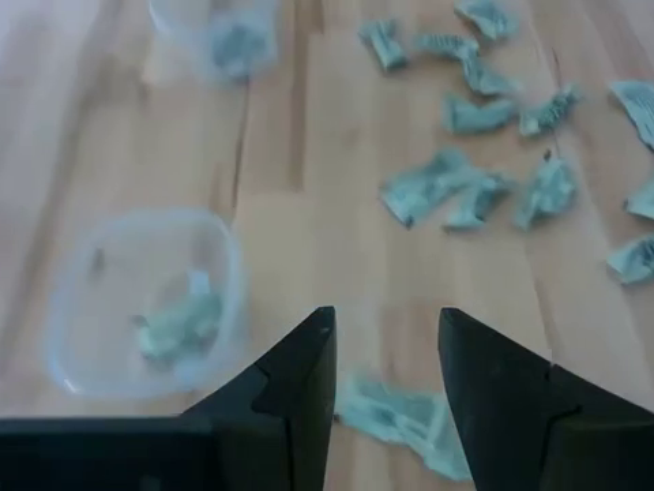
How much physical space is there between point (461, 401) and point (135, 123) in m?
0.31

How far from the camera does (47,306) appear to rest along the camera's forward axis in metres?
0.26

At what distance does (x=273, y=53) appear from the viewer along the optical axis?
341 millimetres

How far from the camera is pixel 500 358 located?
0.08 m

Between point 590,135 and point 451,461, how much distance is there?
22.0 cm

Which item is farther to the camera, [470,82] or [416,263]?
[470,82]

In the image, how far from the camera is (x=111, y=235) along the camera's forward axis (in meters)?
0.28

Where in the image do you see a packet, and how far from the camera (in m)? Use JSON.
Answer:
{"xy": [388, 409], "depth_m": 0.212}

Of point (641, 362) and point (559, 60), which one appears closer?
point (641, 362)

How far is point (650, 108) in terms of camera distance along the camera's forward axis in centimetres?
27.3

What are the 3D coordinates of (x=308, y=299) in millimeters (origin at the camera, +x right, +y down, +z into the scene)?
(-10, 30, 245)

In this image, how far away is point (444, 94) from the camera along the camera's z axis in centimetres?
30.7

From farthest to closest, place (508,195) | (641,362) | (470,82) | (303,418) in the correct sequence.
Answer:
1. (470,82)
2. (508,195)
3. (641,362)
4. (303,418)

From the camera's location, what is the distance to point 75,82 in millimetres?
353

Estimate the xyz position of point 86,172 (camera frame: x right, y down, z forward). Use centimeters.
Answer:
(-16.4, -5.0, 30.8)

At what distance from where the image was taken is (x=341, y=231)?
0.26 m

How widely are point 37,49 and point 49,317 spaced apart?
24.9cm

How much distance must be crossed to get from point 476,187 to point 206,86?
0.696ft
